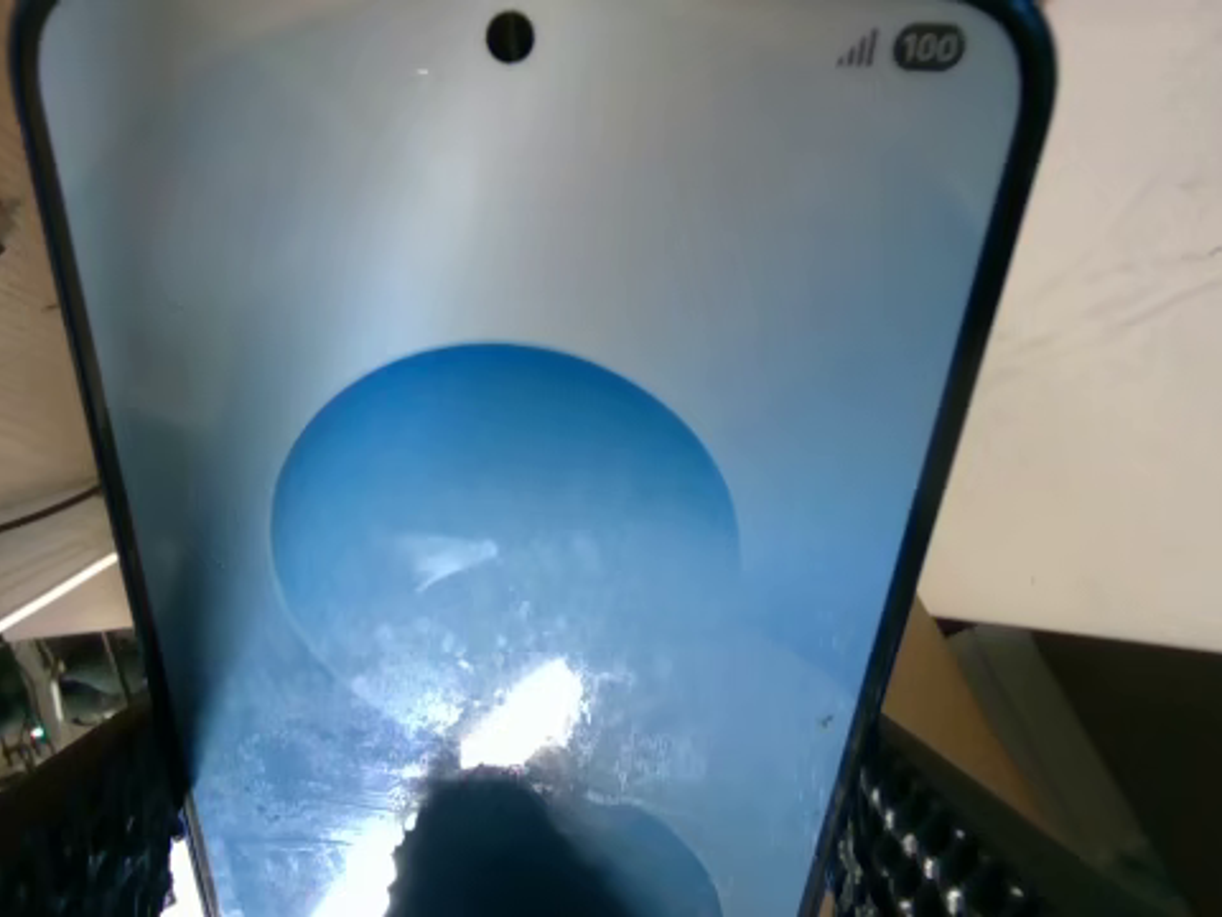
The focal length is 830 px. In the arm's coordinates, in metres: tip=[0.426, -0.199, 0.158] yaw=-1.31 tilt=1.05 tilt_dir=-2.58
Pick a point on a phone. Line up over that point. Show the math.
Phone: at (535, 266)
Where the gripper would land: (507, 752)
Error right in the image: about 0.021 m
Error up in the image: about 0.037 m
Image right, in the arm's axes = (cos(yaw), sin(yaw)) = (cos(-1.31), sin(-1.31)) = (0.258, -0.966)
Image up, in the arm's axes = (-sin(yaw), cos(yaw)) = (0.966, 0.258)
Move = error right * image right + error up * image up = 0.021 * (0.258, -0.966) + 0.037 * (0.966, 0.258) = (0.041, -0.011) m
Target = tip + move = (0.426, -0.199) + (0.041, -0.011) = (0.467, -0.210) m
Length of the move = sqrt(0.041^2 + (-0.011)^2) = 0.042 m
Lined up to begin with (within 0.02 m)? 0.042 >= 0.02, so no
